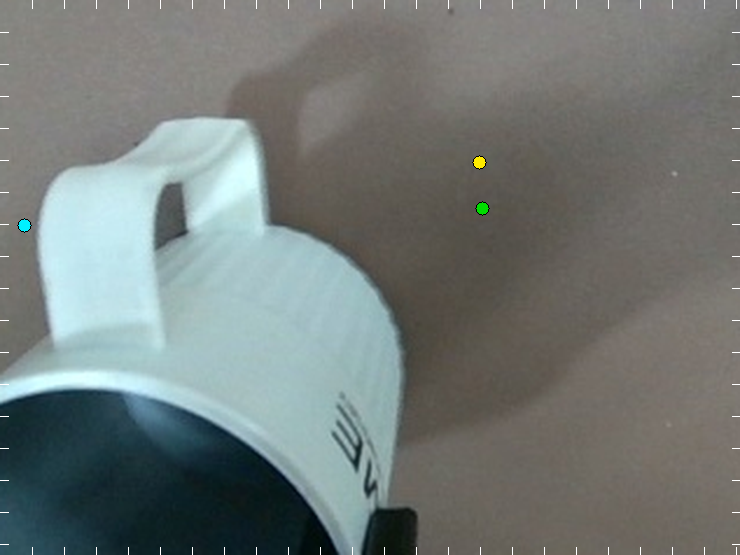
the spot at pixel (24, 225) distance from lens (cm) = 23.2
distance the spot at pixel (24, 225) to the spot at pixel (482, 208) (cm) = 11.5
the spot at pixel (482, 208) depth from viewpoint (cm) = 21.3
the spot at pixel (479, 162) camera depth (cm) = 20.9
